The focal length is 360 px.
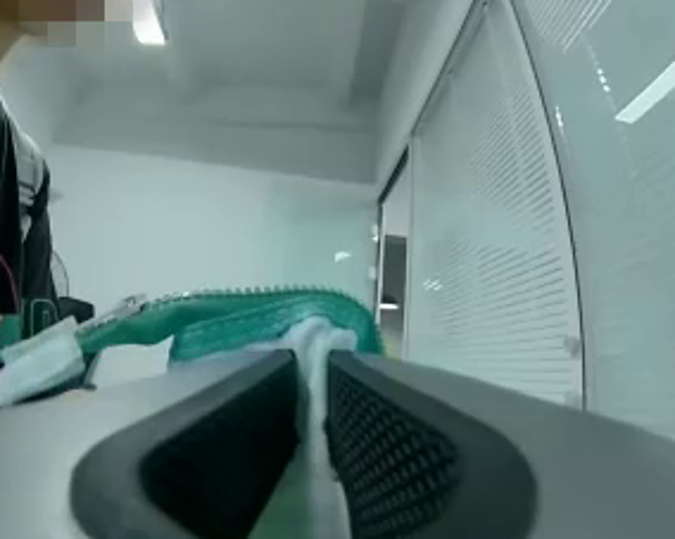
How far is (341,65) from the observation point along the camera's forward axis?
2637 millimetres

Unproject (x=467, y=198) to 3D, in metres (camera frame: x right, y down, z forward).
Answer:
(0.462, -0.240, 1.222)

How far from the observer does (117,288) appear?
2439mm

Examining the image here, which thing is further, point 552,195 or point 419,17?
point 419,17

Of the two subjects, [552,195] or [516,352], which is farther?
[516,352]

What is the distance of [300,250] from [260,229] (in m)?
0.349

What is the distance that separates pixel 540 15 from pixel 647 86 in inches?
18.31

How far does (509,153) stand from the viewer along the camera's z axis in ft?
3.082

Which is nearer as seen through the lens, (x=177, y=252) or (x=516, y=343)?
(x=516, y=343)

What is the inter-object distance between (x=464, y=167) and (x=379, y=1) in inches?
65.07

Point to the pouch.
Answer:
(234, 312)

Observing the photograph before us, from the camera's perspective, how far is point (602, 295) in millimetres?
584

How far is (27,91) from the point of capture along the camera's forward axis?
2.119 meters

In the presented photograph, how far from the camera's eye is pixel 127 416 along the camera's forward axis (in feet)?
0.236

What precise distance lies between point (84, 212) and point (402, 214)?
2.552m

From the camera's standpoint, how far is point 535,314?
78.3cm

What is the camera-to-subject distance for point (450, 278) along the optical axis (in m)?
1.309

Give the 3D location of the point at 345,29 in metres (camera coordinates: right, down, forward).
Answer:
(0.079, -1.770, 2.275)
